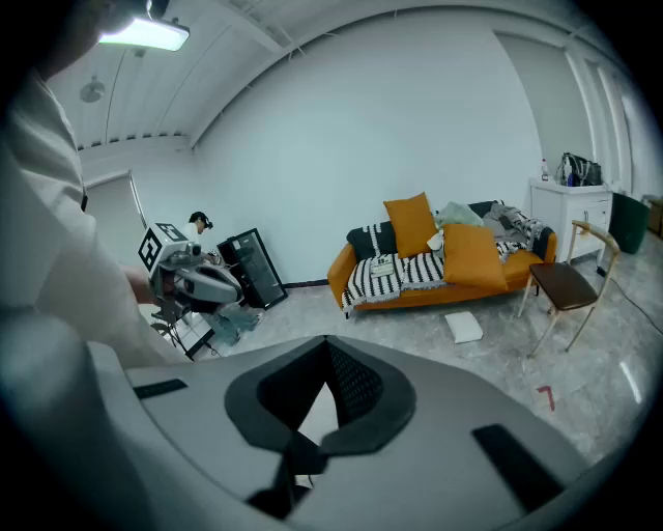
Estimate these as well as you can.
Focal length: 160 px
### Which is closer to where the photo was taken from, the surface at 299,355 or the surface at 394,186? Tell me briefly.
Looks like the surface at 299,355.

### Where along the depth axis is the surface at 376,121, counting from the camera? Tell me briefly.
About 1.11 meters.

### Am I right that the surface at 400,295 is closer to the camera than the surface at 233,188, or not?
Yes

